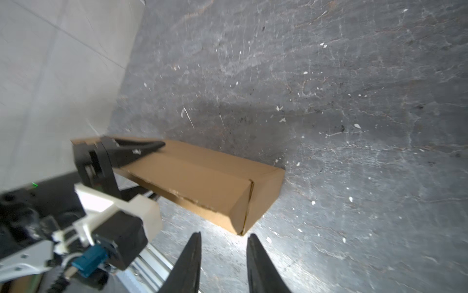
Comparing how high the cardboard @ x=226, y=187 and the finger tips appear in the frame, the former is higher.
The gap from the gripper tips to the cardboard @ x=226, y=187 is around 0.053m.
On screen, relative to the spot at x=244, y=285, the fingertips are higher.
